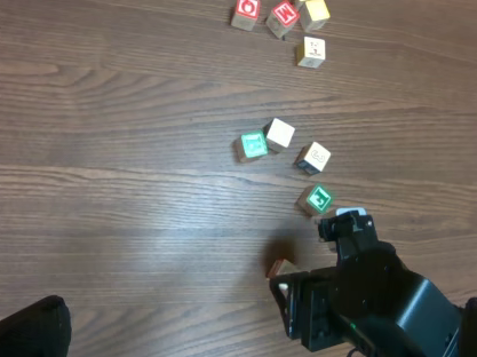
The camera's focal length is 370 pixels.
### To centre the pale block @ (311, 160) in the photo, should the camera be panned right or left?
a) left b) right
b

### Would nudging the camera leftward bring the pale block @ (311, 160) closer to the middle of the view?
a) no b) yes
a

